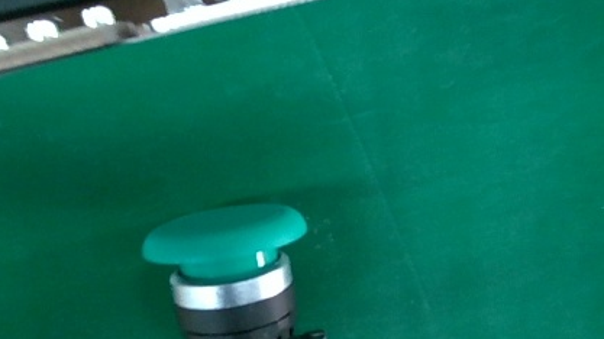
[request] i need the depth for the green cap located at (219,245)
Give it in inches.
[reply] 5.1 in
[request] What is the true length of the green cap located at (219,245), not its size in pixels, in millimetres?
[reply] 40 mm
